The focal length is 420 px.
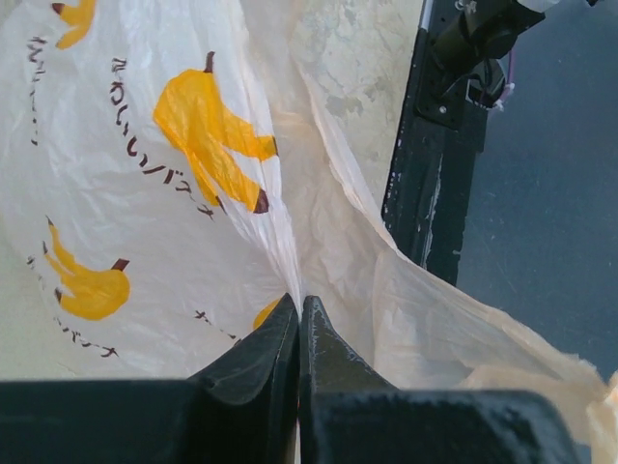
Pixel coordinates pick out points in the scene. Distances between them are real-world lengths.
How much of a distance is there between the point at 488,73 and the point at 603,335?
404 millimetres

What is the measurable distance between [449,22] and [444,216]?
0.276 m

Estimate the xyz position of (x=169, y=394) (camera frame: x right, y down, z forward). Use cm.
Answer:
(-1.1, 1.3, 3.3)

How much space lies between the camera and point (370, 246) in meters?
0.451

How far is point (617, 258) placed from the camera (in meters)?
0.603

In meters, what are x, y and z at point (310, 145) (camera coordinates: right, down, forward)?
(0.002, -0.094, 0.453)

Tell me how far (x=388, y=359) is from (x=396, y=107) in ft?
1.004

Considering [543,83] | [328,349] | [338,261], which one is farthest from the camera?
[543,83]

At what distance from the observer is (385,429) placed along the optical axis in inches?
1.21

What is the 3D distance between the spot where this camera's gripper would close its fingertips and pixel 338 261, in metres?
0.295

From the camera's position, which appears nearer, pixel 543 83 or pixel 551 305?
pixel 551 305

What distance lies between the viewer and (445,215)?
51.1 cm

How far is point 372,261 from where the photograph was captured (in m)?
0.451

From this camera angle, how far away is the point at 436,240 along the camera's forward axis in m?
0.500

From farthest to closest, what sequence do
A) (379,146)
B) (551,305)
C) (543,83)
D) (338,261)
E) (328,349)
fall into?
(543,83)
(551,305)
(379,146)
(338,261)
(328,349)

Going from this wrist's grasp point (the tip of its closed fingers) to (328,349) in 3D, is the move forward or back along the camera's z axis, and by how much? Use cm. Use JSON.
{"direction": "back", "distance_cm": 5.6}

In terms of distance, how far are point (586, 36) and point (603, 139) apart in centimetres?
18.1

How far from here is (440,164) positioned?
0.522 m

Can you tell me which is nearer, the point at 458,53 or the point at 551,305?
the point at 458,53

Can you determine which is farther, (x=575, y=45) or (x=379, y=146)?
(x=575, y=45)

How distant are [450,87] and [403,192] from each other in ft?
0.536

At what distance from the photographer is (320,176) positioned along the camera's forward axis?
17.65 inches

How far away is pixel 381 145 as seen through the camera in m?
0.506

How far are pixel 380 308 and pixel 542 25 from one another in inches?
21.00

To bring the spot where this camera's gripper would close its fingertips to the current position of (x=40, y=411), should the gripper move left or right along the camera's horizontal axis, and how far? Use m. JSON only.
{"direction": "left", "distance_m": 0.019}

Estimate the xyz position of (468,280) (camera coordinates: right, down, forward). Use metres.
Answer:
(0.198, 0.060, 0.505)

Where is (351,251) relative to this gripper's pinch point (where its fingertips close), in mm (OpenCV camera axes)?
(48, -4, 297)
